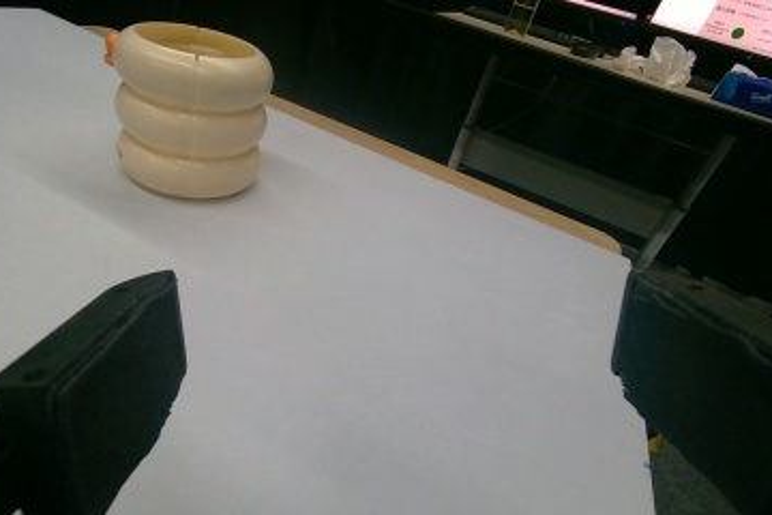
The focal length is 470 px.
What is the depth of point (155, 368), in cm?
8.0
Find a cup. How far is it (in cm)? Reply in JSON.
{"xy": [191, 110], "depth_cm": 29.3}
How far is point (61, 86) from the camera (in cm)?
44.0
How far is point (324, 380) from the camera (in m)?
0.23
